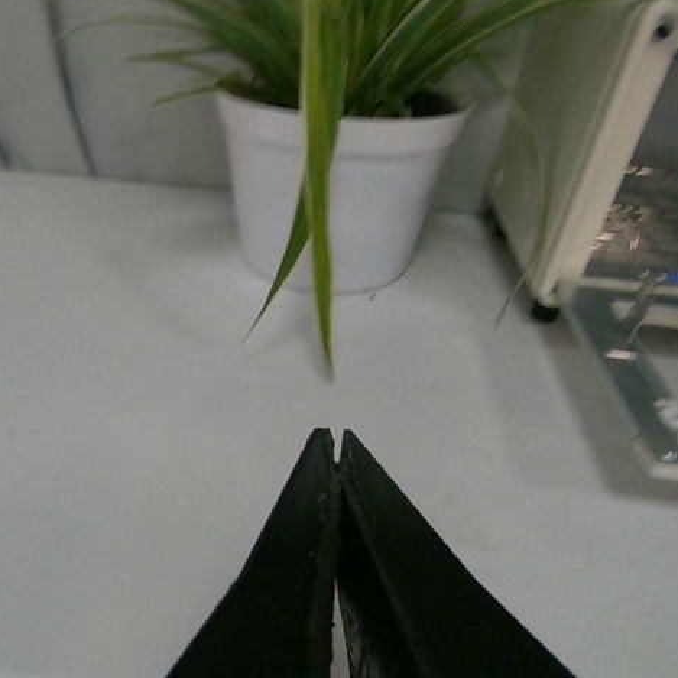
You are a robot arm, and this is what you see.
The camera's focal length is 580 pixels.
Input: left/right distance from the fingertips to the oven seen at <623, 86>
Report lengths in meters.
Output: Right by 0.174 meters.
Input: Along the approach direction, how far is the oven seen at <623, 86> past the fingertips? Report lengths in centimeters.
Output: 24.6 centimeters.
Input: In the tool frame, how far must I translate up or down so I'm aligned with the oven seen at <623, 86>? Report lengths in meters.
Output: Up by 0.032 meters.
